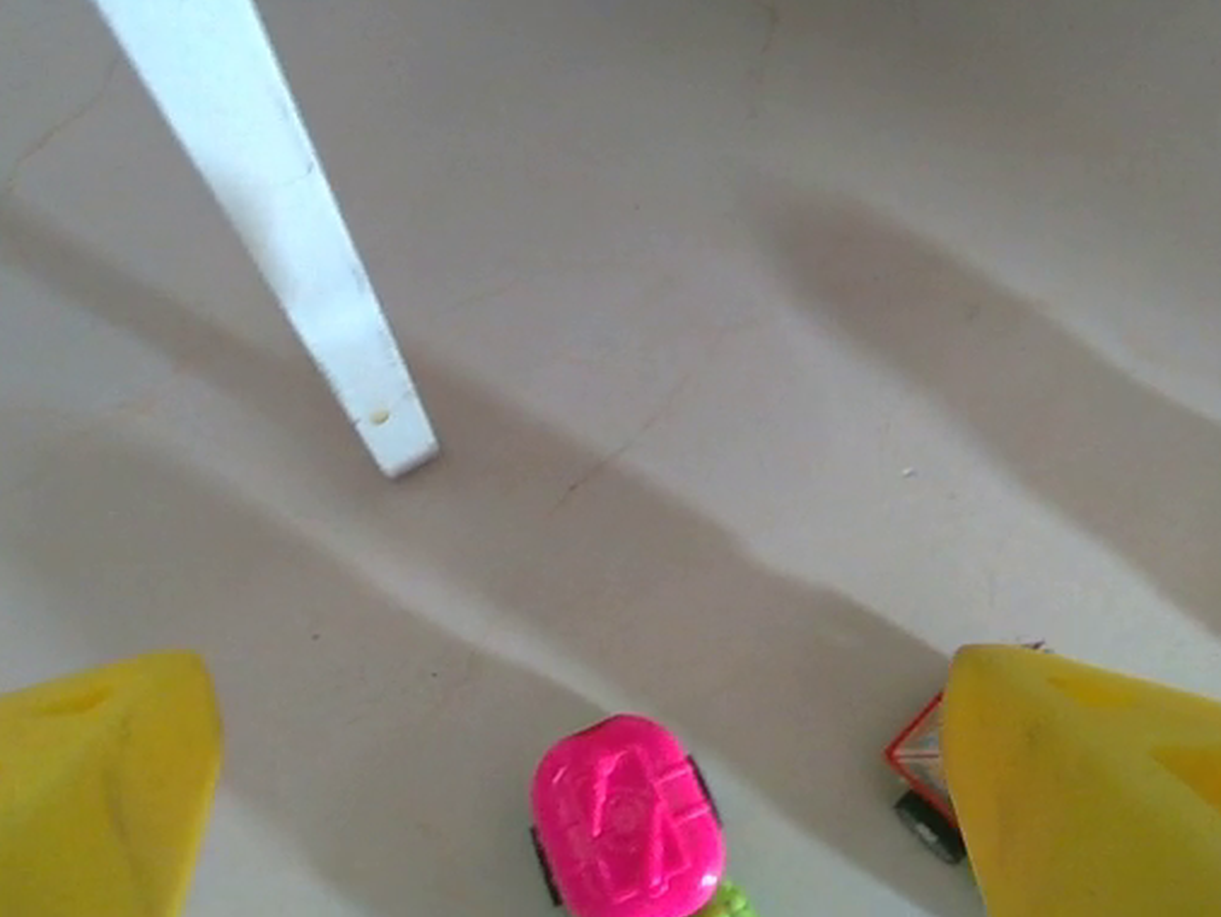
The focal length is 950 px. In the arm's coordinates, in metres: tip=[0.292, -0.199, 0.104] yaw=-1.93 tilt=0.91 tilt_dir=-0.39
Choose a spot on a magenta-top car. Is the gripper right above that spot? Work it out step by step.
Magenta-top car: pixel (623, 853)
Where the gripper would land: (564, 737)
Gap right in the picture: about 0.008 m
Gap up in the picture: about -0.016 m
Picture right, in the arm's axes = (cos(yaw), sin(yaw)) = (cos(-1.93), sin(-1.93)) = (-0.352, -0.936)
Picture up, in the arm's axes = (-sin(yaw), cos(yaw)) = (0.936, -0.352)
Move = gap right * picture right + gap up * picture up = 0.008 * (-0.352, -0.936) + (-0.016) * (0.936, -0.352) = (-0.018, -0.002) m
New position = tip + move = (0.292, -0.199) + (-0.018, -0.002) = (0.274, -0.201) m
Length of the move = sqrt((-0.018)^2 + (-0.002)^2) = 0.018 m
Lined up (within 0.02 m)? 0.018 < 0.02, so yes
